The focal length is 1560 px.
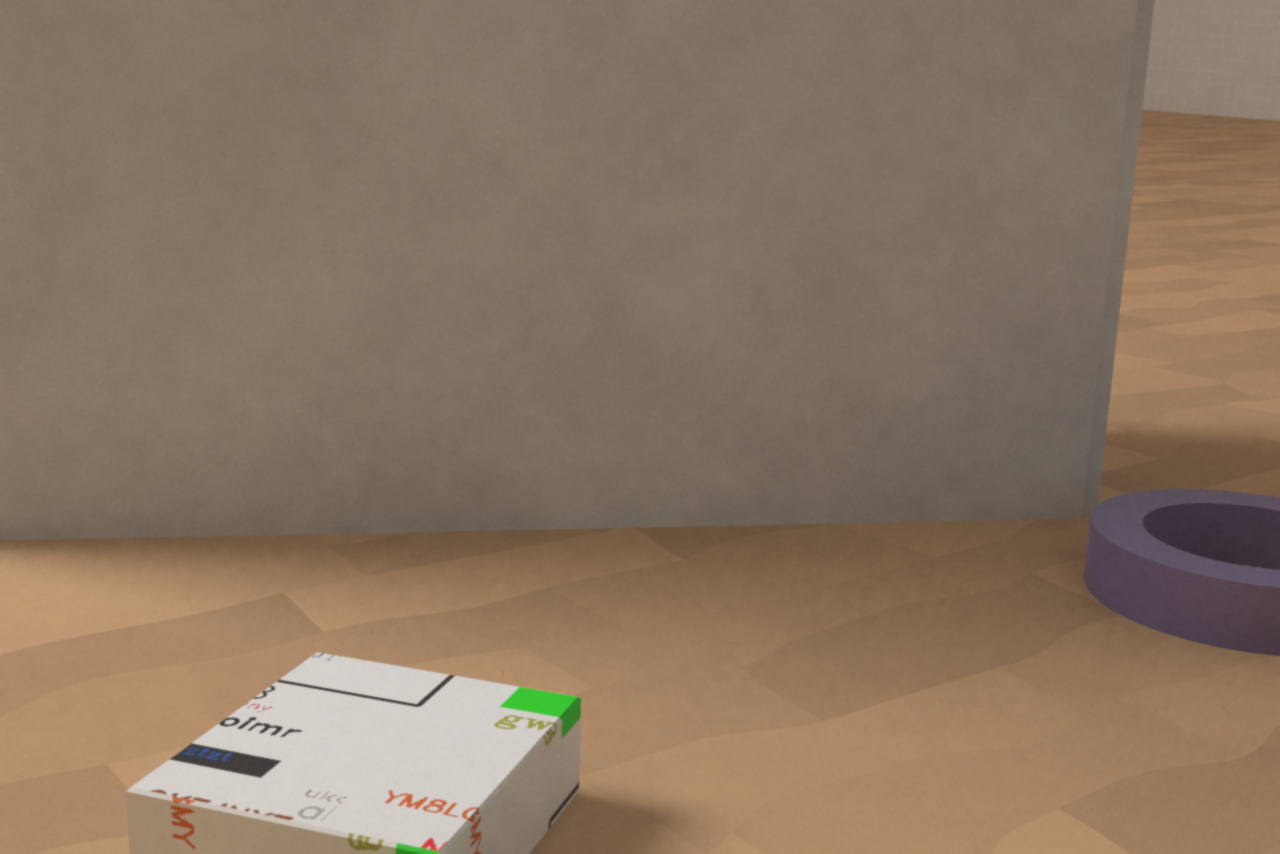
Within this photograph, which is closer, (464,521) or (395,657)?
(395,657)

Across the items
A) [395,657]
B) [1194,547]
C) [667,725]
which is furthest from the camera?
[1194,547]

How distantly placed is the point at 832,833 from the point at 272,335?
0.985ft

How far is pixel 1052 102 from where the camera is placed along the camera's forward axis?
61.2cm

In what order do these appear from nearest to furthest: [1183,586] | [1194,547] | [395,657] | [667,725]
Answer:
1. [667,725]
2. [395,657]
3. [1183,586]
4. [1194,547]

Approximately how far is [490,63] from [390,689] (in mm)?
263

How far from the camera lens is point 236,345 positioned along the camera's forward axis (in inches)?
23.10

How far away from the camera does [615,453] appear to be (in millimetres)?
621

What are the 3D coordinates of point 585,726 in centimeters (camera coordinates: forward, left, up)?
(45.3, 1.6, -8.7)

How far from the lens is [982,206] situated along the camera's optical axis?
24.36 inches

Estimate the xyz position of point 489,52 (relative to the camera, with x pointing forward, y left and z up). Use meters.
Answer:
(0.574, 0.055, 0.138)

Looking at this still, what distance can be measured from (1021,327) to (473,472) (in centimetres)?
22.9

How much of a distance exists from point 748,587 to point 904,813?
0.549 feet

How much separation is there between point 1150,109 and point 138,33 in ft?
12.861

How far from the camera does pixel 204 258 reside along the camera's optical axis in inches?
22.70

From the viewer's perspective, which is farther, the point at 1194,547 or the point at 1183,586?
the point at 1194,547

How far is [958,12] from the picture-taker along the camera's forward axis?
597 mm

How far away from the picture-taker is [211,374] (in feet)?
1.929

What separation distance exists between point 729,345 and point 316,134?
17.7 cm

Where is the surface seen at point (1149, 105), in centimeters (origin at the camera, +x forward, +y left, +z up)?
(410.1, -133.8, 84.4)

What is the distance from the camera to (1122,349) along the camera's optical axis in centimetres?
101.5

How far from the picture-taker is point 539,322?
60.3 cm

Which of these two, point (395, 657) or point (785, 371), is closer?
point (395, 657)
